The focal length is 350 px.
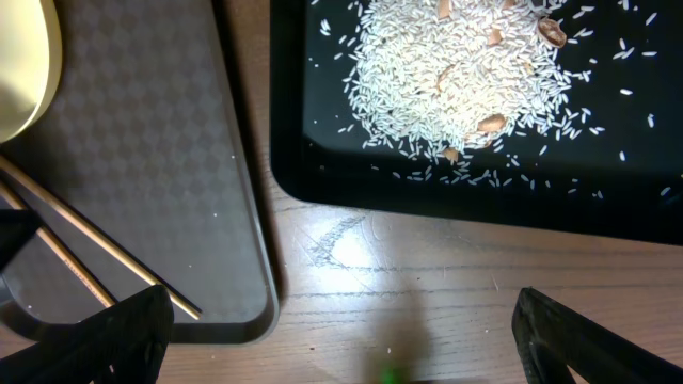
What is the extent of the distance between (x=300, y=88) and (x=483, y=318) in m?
0.227

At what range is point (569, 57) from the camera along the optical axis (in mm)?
204

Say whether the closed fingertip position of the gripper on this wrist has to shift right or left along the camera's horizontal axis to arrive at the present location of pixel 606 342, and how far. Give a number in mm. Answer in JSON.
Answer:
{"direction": "right", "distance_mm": 51}

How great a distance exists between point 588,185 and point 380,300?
0.561ft

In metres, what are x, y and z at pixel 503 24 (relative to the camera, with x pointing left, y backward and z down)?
(-0.096, -0.200, -0.097)

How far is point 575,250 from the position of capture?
24.6 cm

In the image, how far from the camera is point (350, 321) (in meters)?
0.297

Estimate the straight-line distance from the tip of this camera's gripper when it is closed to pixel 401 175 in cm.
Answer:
16.2

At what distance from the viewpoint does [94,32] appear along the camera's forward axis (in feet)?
0.795

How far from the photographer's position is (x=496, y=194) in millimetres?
237

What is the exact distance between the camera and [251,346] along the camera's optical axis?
32.3 centimetres

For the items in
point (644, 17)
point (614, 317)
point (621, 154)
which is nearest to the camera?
point (644, 17)

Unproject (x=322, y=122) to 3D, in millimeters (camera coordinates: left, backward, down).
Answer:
(11, -240, -47)

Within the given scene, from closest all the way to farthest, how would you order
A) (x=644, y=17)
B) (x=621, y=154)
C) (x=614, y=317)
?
(x=644, y=17) < (x=621, y=154) < (x=614, y=317)

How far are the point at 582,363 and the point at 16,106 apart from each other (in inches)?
14.70

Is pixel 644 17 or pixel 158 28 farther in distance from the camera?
pixel 158 28

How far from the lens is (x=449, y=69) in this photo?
0.699ft

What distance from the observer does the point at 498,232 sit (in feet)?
0.820

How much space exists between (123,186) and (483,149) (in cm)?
27.8

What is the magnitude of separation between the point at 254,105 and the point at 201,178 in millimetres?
73

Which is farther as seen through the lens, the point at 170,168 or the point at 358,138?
the point at 170,168

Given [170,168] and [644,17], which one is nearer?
[644,17]

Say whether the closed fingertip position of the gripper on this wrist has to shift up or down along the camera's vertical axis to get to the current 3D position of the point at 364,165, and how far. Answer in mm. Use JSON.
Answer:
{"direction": "up", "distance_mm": 52}

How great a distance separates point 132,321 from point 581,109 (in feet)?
0.825

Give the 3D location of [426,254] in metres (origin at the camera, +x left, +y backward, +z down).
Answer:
(-0.067, -0.265, 0.049)

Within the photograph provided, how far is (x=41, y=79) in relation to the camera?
25.5cm

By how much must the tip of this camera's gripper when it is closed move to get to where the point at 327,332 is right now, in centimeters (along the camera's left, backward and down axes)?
(1.0, -21.0, 9.0)
